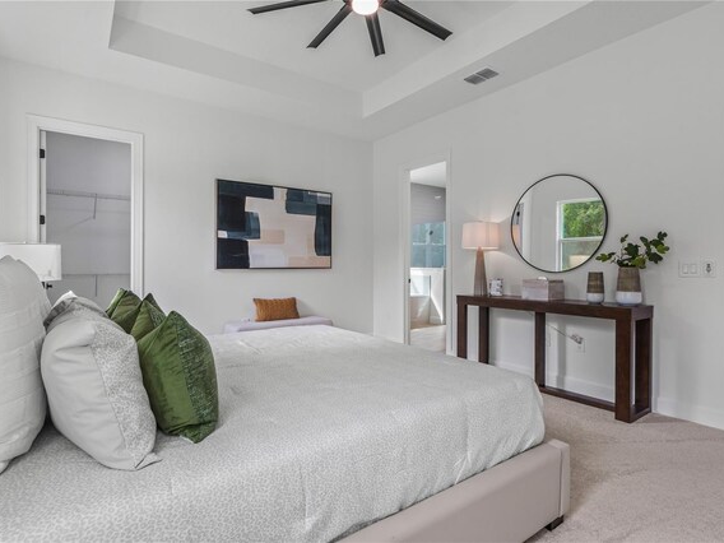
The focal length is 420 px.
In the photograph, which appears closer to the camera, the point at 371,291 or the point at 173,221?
the point at 173,221

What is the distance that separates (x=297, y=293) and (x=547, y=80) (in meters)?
3.31

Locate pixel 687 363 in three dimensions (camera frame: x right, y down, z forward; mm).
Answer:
(2238, 635, 2871)

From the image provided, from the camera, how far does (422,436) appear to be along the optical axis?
1355 mm

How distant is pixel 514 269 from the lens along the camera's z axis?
3.96m

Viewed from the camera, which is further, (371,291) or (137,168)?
(371,291)

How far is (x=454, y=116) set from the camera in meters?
4.49

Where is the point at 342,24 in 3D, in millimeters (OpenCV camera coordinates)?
(-158, -1974, 3344)

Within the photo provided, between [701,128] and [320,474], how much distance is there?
10.7ft

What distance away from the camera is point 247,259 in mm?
4508

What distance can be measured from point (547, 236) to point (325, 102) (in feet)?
8.52

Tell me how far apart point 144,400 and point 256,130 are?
4057mm

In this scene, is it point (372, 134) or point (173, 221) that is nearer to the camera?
point (173, 221)

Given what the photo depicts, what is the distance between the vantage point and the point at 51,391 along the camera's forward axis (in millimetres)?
1052

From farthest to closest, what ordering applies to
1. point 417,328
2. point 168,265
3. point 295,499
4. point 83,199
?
point 417,328 > point 83,199 > point 168,265 > point 295,499

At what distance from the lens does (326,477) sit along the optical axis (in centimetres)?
113

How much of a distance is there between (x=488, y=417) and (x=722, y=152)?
254 centimetres

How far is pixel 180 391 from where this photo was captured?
118cm

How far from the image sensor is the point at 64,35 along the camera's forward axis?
3.02 meters

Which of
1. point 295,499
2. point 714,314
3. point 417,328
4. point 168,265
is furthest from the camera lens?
point 417,328

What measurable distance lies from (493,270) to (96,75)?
13.3ft

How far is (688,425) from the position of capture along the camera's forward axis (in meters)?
2.76

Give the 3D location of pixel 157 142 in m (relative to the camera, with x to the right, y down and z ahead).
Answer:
(-1.97, -1.25, 4.03)
